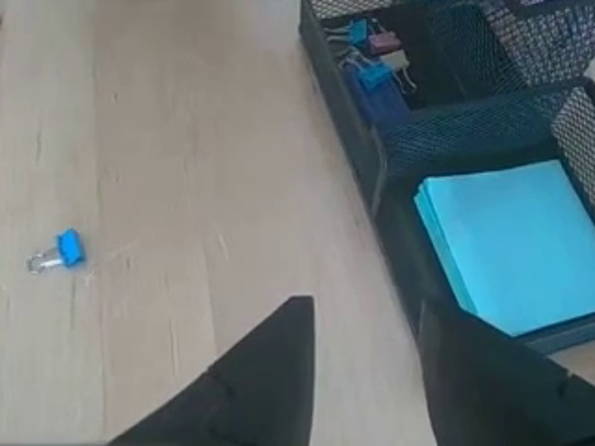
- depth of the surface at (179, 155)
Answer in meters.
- 0.295m
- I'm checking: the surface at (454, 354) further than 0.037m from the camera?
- yes
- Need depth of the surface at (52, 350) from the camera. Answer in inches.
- 9.8in
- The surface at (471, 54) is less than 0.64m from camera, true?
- yes
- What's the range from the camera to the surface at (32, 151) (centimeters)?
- 29.4cm
